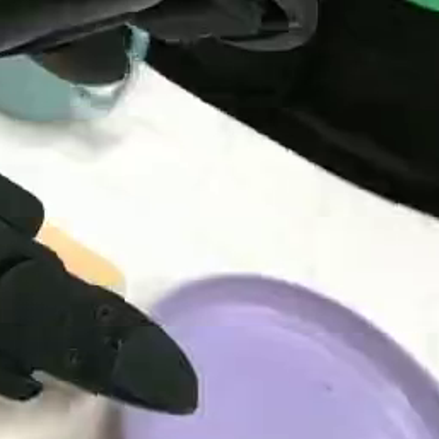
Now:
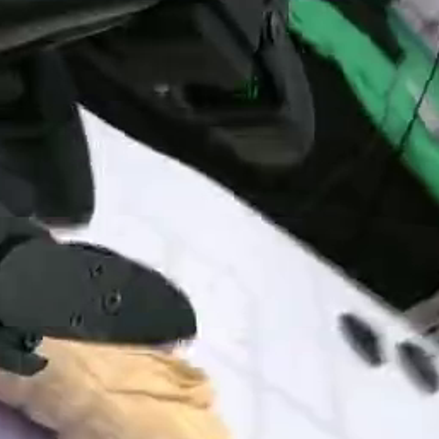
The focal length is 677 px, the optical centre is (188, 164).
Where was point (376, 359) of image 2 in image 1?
out of view
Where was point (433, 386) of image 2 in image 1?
out of view
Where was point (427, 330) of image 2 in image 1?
out of view
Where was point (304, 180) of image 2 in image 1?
out of view
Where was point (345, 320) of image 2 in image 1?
out of view
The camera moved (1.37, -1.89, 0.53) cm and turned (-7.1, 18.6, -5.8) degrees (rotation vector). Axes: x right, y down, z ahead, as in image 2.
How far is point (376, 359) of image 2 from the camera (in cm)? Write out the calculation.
In image 1: out of view, so can't triangulate
Estimated depth ~ 59.7 cm
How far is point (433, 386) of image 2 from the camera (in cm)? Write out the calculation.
In image 1: out of view, so can't triangulate
Estimated depth ~ 62.7 cm
